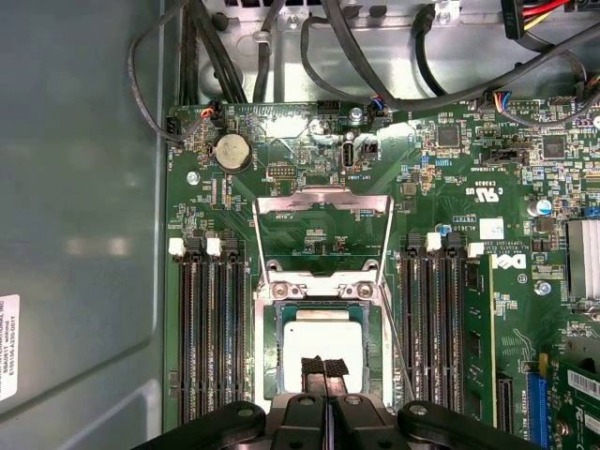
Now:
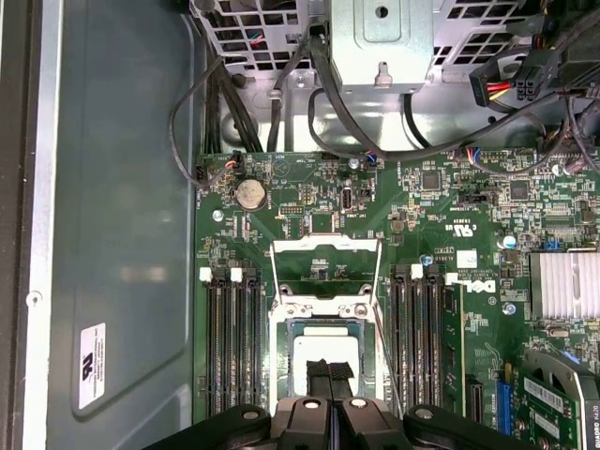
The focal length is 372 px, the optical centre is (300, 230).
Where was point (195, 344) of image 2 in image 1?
[165, 332]
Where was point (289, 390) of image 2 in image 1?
[278, 387]
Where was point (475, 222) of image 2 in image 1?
[502, 185]
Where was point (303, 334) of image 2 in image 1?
[295, 319]
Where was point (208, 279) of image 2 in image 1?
[180, 253]
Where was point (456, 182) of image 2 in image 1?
[478, 137]
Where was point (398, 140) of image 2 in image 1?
[409, 90]
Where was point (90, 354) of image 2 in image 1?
out of view
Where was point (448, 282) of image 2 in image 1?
[472, 254]
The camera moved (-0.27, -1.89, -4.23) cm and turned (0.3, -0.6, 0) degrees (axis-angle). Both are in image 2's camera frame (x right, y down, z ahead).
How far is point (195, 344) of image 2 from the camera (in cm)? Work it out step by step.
Match in image 1: (165, 332)
Lens distortion: small
Corrected for the turn = (165, 332) rotated by (-0.3, 0.6, 0) degrees = (169, 334)
Parallax in x = 169 - 195 = -26 px
Pixels from centre = 169 - 300 = -131 px
Depth = (focal length * move right - pixels from centre * move ahead) / parallax = (372 * (-0.27) - (-131) * (-4.23)) / (-26) = (-100.44 - 554.13) / (-26) = -654.57 / (-26) = 25.2 cm
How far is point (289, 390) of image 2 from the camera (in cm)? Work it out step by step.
Match in image 1: (278, 387)
Lens distortion: small
Corrected for the turn = (278, 387) rotated by (-0.3, 0.6, 0) degrees = (282, 389)
Parallax in x = 282 - 289 = -7 px, too small to triangulate
Depth by eye: about 24.5 cm
